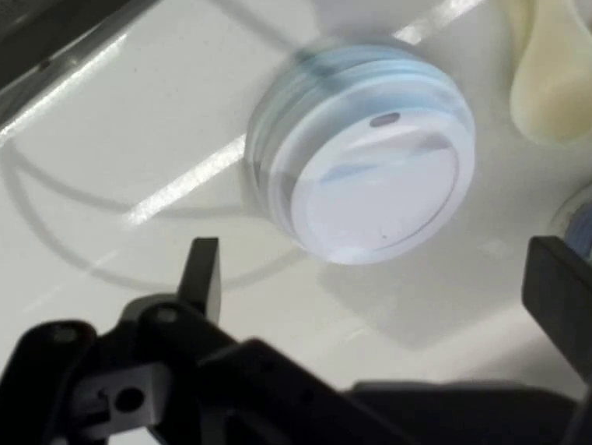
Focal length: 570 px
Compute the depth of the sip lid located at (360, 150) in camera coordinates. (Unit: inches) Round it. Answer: 8 inches.
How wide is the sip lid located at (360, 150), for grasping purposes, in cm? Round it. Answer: 9 centimeters.
